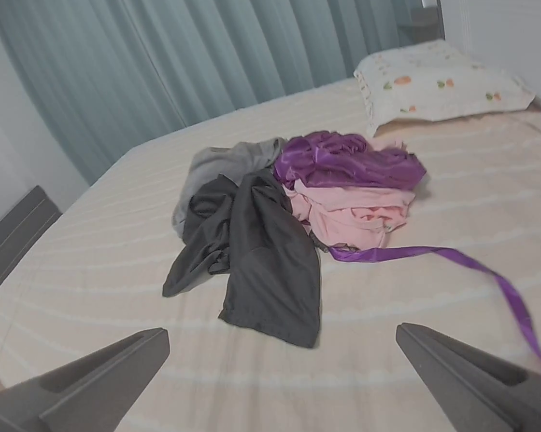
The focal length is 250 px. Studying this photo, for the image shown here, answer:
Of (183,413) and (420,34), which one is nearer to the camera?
(183,413)

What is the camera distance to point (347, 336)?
0.268 metres

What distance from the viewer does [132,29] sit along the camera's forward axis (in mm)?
1306

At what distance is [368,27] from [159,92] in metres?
1.458

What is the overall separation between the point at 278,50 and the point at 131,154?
1.136 metres

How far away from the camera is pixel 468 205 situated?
32.6cm

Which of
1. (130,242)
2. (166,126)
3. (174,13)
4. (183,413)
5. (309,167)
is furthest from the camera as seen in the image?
(166,126)

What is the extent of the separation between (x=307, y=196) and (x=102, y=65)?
6.813 ft

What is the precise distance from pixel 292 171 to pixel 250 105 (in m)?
1.338

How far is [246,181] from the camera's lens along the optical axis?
43.6 cm

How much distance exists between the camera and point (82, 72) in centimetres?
156.3

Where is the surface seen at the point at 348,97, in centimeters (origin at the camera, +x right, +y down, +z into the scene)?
(28.8, -44.0, 85.0)

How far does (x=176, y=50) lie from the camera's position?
1.386 m

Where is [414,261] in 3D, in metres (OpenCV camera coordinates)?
(0.192, 0.062, 0.304)

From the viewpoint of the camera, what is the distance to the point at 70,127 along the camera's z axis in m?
1.975

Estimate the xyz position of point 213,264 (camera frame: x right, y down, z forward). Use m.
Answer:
(-0.096, 0.083, 0.416)

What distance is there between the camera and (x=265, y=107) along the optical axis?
111.7cm

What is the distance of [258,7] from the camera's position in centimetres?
114.5

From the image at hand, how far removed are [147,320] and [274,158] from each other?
0.412 metres

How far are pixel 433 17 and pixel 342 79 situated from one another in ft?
2.030

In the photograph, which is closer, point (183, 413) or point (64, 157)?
point (183, 413)

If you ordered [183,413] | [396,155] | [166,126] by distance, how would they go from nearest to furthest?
[183,413] → [396,155] → [166,126]
